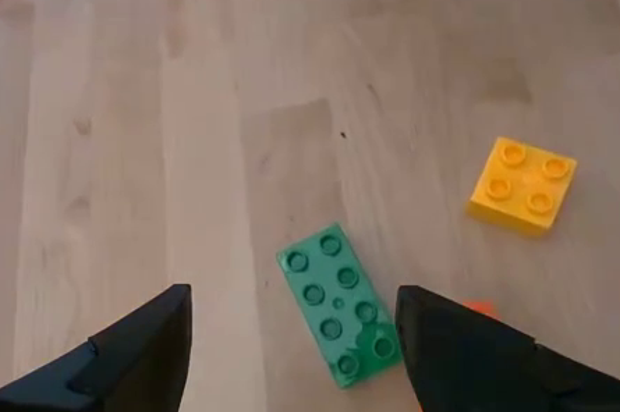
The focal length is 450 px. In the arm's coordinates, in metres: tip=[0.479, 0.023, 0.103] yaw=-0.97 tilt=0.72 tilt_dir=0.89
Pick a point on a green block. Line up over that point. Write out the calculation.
Green block: pixel (342, 304)
Where the gripper would land: (330, 345)
Offset right in the picture ≈ 0.006 m
Offset up in the picture ≈ 0.016 m
Picture right, in the arm's axes = (cos(yaw), sin(yaw)) = (cos(-0.97), sin(-0.97)) = (0.565, -0.825)
Picture up, in the arm's axes = (-sin(yaw), cos(yaw)) = (0.825, 0.565)
Move = offset right × picture right + offset up × picture up = 0.006 × (0.565, -0.825) + 0.016 × (0.825, 0.565) = (0.017, 0.004) m
Goal = tip + move = (0.479, 0.023) + (0.017, 0.004) = (0.496, 0.027) m
Length of the move = √(0.017² + 0.004²) = 0.017 m
Lined up before the move (within 0.02 m)? 0.017 < 0.02, so yes
